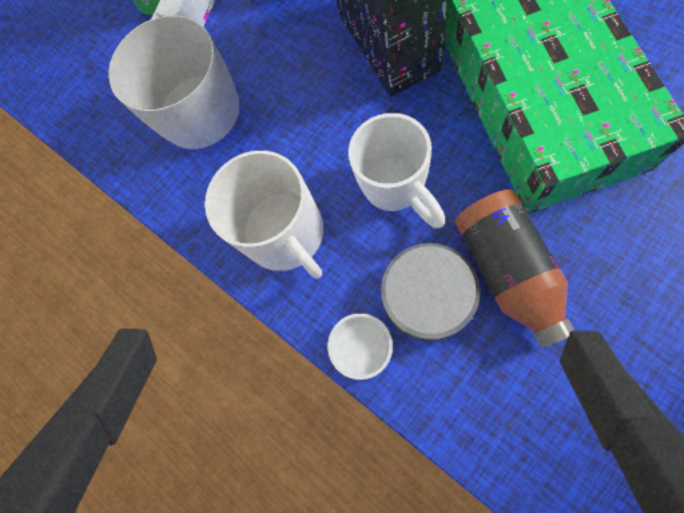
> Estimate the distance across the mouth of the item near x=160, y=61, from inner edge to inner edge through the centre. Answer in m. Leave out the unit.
0.106
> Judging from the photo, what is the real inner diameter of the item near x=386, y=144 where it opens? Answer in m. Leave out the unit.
0.065
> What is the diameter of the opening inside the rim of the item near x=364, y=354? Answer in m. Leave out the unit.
0.052
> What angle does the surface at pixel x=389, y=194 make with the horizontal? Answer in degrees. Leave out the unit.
88
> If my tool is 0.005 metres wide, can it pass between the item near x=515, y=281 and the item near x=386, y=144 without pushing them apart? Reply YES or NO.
YES
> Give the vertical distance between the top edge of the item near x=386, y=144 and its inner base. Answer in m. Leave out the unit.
0.068
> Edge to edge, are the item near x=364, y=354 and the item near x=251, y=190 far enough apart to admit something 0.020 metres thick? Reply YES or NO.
YES
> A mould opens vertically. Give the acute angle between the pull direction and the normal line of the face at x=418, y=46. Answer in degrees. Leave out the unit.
90
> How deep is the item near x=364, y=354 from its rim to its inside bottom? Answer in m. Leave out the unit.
0.016
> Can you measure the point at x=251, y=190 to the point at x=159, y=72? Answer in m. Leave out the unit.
0.192
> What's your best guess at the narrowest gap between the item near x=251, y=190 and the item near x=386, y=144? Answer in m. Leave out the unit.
0.044
